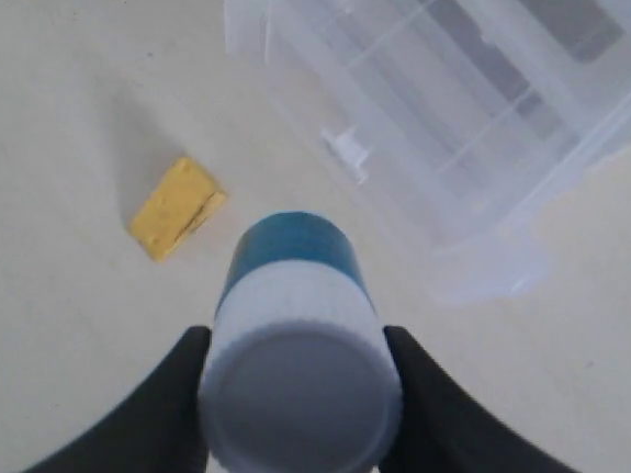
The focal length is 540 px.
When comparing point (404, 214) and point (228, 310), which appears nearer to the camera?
point (228, 310)

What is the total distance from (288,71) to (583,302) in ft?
0.990

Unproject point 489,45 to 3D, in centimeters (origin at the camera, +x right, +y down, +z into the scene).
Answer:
(9.5, -10.5, 29.8)

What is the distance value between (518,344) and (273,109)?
26.3 cm

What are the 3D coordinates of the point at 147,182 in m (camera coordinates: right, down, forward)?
(-0.123, -0.039, 0.392)

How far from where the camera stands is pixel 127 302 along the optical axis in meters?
0.366

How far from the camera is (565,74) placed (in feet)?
0.892

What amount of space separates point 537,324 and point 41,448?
358mm

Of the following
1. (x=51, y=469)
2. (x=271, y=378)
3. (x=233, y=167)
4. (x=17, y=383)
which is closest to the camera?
(x=51, y=469)

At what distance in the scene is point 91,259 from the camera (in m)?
0.369

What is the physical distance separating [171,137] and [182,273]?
10.6 centimetres

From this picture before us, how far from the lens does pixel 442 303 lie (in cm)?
41.7

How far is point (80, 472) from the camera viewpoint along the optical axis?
6.5 cm

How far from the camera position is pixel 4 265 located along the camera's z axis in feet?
1.167

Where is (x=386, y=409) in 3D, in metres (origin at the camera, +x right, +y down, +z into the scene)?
(0.012, 0.029, 0.092)

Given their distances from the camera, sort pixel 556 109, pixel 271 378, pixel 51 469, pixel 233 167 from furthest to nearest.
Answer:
pixel 233 167 > pixel 556 109 > pixel 271 378 > pixel 51 469

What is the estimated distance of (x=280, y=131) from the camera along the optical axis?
42.6 centimetres

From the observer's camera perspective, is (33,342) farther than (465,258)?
No

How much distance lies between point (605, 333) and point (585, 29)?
27.8cm

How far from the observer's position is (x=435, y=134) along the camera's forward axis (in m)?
0.377

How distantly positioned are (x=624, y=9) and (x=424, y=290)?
24.2 cm

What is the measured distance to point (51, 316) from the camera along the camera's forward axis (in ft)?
1.158
